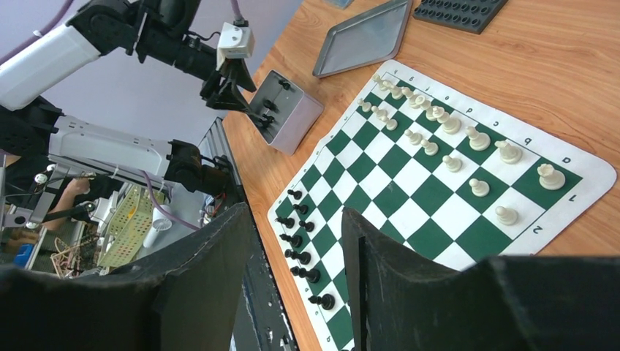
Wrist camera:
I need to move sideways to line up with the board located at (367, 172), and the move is 9 centimetres right.
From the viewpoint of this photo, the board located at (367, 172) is 43 centimetres away.
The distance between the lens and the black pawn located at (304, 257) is 45 centimetres.
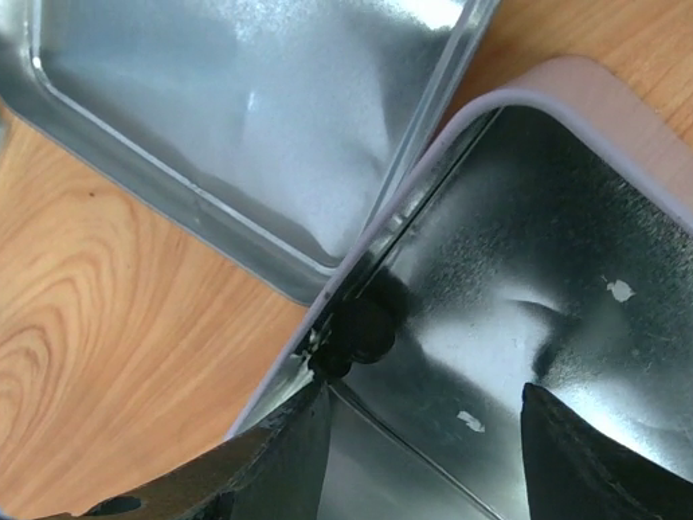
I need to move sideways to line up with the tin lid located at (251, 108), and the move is 4 centimetres left.
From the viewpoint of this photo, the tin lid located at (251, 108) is 15 centimetres away.
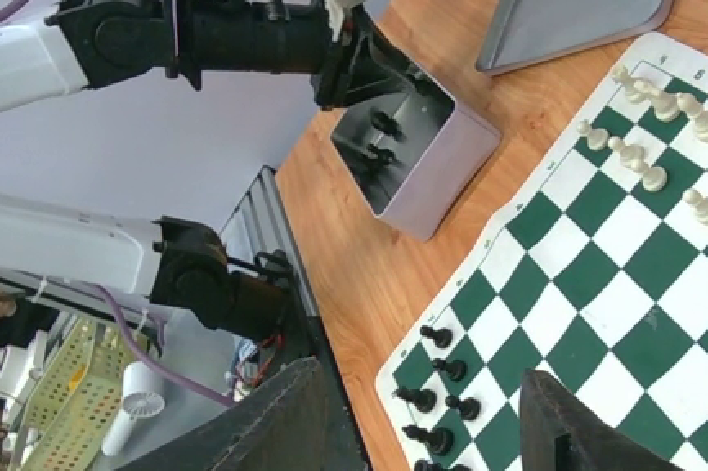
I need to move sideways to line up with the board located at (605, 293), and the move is 10 centimetres right.
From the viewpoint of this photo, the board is 43 centimetres away.
